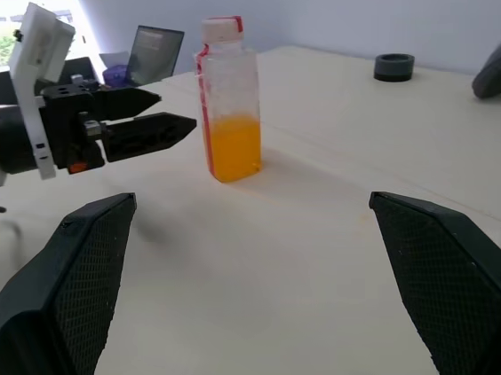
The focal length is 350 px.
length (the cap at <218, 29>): 35 mm
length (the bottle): 158 mm
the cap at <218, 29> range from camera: 295 mm
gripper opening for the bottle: 55 mm
